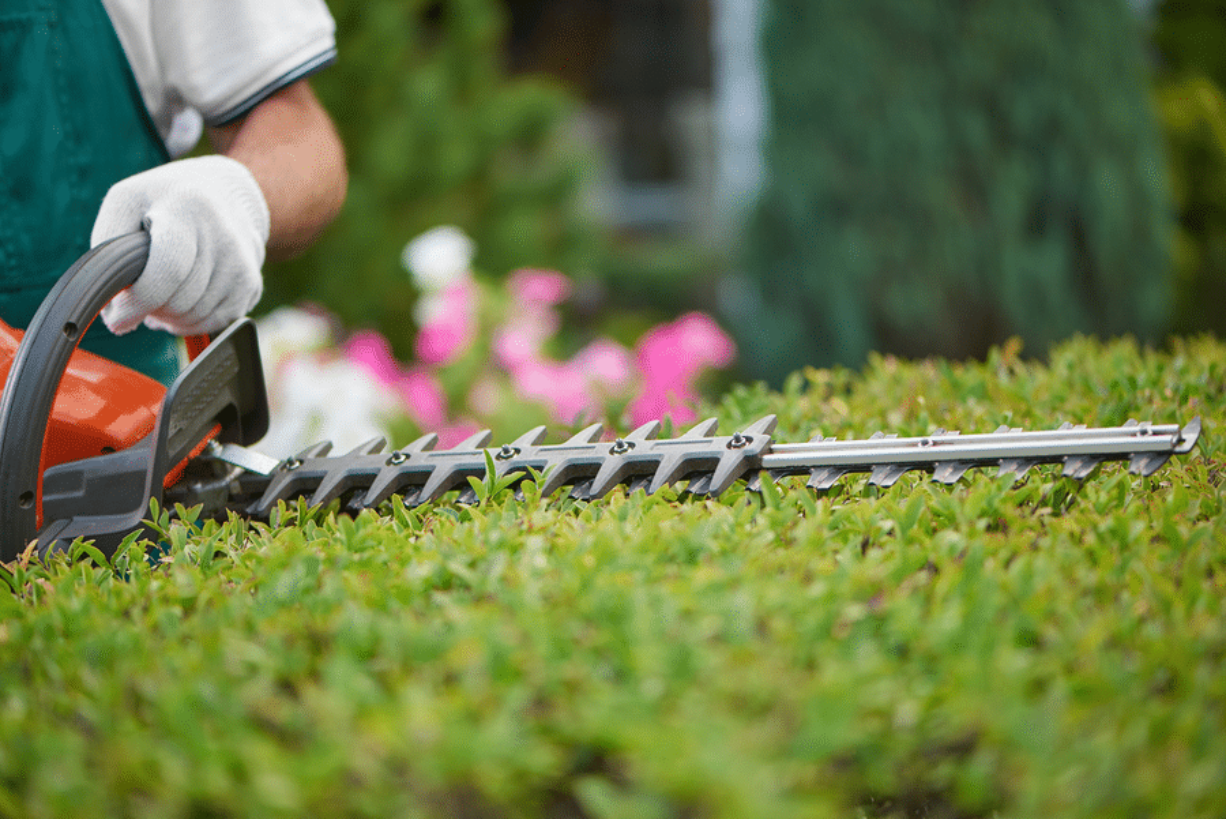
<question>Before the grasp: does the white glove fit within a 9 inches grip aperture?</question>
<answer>yes</answer>
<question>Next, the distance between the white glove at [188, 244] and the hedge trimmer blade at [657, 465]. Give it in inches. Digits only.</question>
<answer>12.1</answer>
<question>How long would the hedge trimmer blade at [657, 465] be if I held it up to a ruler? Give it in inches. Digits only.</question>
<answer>22.8</answer>
